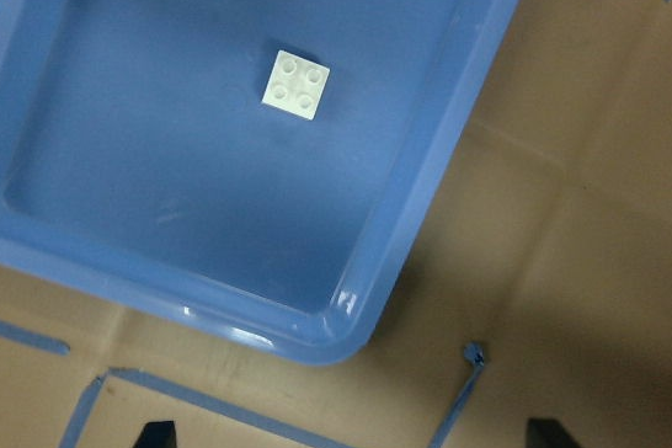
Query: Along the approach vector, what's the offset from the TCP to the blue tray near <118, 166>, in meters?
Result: roughly 0.222 meters
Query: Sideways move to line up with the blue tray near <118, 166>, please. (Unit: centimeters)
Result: left by 13.8 centimeters
